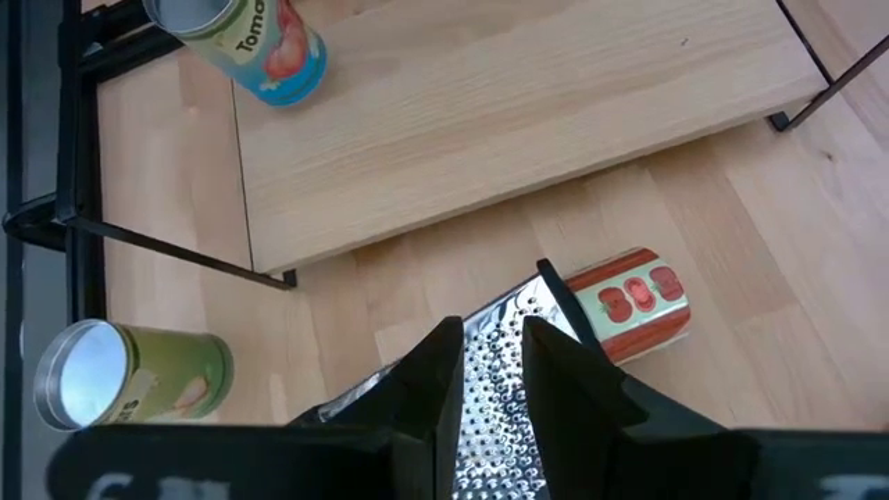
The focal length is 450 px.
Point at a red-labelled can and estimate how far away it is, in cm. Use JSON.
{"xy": [628, 290], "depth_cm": 24.9}
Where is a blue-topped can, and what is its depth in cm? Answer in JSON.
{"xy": [252, 35], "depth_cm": 27.6}
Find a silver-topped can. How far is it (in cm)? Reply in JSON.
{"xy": [125, 374], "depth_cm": 27.0}
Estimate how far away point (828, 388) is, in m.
0.272
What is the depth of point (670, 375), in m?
0.292
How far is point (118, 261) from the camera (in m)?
0.420
